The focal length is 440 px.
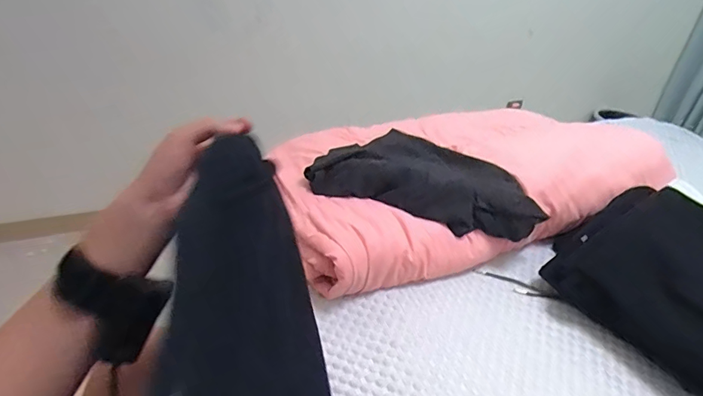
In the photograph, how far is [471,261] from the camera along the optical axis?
845mm

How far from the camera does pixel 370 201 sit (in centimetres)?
87.4

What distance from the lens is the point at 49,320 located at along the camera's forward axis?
35.0cm

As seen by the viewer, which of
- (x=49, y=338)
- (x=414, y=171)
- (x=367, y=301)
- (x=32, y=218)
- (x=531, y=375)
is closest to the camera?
(x=49, y=338)

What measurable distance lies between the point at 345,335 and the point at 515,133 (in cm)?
65.7

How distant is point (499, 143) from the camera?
1043 millimetres

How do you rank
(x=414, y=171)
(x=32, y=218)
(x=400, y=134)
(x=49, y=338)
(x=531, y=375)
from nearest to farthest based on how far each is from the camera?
(x=49, y=338) → (x=531, y=375) → (x=414, y=171) → (x=400, y=134) → (x=32, y=218)

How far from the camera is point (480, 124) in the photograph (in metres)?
1.152

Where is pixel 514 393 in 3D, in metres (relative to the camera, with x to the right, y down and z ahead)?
(0.240, 0.286, 0.651)

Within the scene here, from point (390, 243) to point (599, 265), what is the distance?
1.122 feet

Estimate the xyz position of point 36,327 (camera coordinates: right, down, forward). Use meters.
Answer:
(-0.249, 0.102, 0.351)

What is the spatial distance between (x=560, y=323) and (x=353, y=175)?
1.524ft

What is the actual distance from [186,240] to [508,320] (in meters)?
0.587

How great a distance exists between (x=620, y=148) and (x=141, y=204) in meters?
0.931

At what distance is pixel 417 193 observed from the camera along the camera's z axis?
33.71 inches

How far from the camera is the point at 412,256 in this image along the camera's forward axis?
0.789 m

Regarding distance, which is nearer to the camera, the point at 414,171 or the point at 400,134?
the point at 414,171

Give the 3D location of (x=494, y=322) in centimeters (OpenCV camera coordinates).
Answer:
(24.3, 21.2, 75.6)

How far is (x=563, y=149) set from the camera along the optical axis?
37.48 inches

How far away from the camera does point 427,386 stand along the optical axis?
658 mm

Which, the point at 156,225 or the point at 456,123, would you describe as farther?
the point at 456,123

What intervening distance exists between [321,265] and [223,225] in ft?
1.257
